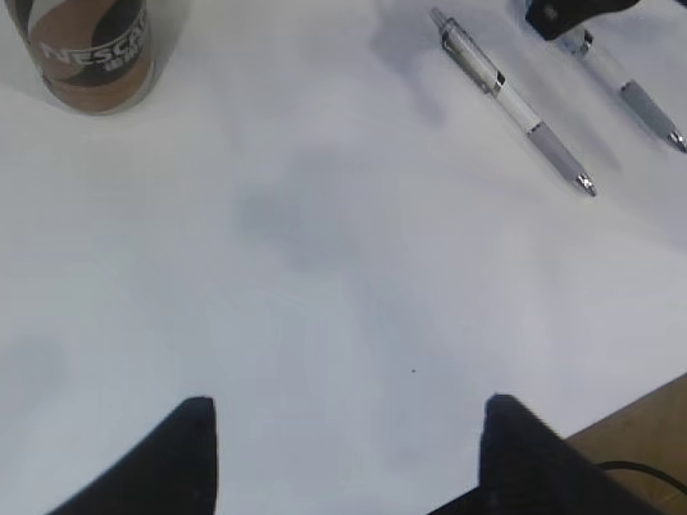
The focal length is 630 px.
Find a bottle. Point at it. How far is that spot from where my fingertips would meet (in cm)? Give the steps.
Where the fingertips would meet: at (350, 441), depth: about 12.0 cm
Bottle: at (86, 36), depth: about 26.6 cm
Forward = object depth - fingertip depth = 26.6 - 12.0 = 14.6 cm
Right of the fingertips: about -10.7 cm
Down from the fingertips: about -13.2 cm
Straight-line distance = sqrt(forward^2 + right^2 + down^2) = sqrt(14.6^2 + (-10.7)^2 + (-13.2)^2) = 22.4 cm
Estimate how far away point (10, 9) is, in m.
0.259
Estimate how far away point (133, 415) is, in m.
0.309
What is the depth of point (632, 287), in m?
0.382
